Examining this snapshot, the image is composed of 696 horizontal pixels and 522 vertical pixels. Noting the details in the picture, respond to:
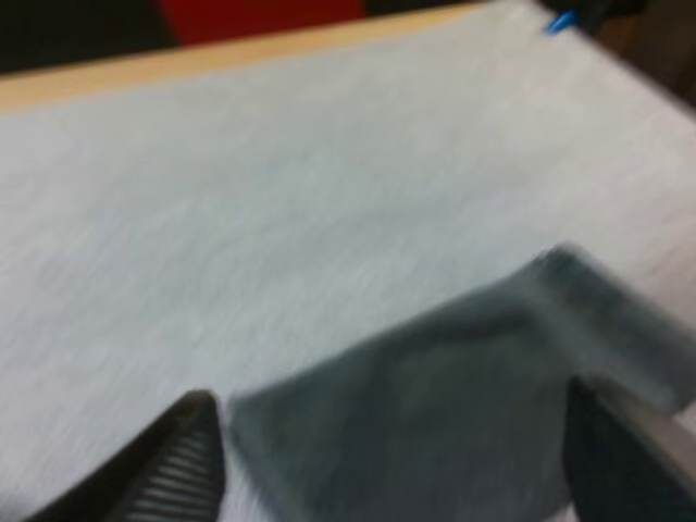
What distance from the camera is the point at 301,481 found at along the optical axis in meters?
0.32

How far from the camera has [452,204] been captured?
1.406 feet

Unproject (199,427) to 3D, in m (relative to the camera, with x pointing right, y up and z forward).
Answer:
(-0.023, -0.022, 0.093)

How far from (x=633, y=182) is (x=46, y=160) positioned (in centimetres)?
39.1

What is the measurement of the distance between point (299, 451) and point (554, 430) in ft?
0.45

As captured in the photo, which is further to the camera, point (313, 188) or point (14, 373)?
point (313, 188)

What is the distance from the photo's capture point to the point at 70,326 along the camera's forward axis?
32.9 cm

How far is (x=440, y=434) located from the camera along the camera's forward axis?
13.54 inches

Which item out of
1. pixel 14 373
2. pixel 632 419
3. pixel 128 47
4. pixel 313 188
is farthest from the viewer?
pixel 128 47

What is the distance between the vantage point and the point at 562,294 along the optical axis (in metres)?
0.40

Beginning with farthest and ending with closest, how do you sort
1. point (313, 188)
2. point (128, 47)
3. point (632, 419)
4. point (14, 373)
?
point (128, 47), point (313, 188), point (14, 373), point (632, 419)

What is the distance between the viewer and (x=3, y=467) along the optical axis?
0.921 ft

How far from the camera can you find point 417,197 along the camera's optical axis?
42.7 cm

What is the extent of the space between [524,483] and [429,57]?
1.143 ft

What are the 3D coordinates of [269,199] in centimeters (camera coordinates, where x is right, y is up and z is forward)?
(-5.7, 4.4, 40.3)

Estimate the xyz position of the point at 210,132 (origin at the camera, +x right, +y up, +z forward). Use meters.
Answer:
(-0.099, 0.091, 0.433)

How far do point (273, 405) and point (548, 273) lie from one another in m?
0.19

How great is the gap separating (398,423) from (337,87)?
0.861ft

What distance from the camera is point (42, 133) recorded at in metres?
0.41

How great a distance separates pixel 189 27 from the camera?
803mm

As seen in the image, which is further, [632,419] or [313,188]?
[313,188]

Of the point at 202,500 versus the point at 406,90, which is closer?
the point at 202,500
